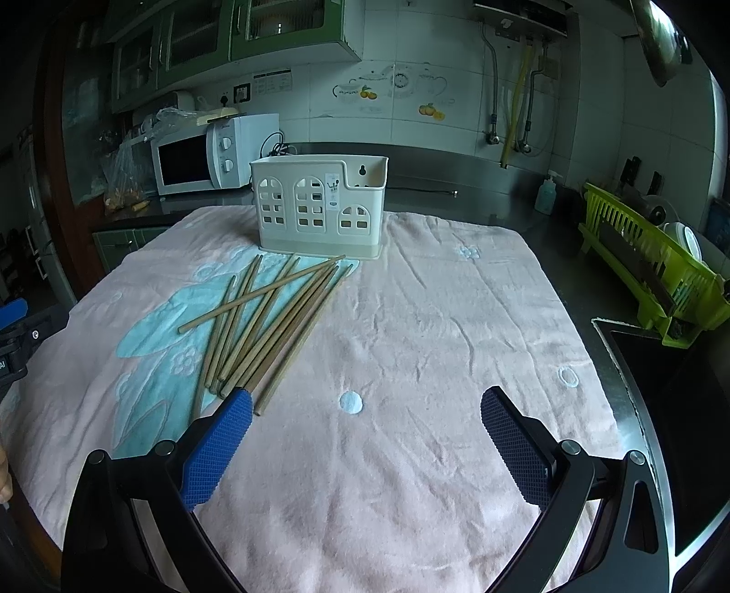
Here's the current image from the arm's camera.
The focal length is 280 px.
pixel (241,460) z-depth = 173 mm.
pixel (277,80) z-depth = 814 mm.
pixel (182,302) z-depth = 313 mm.
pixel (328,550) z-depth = 127 mm.
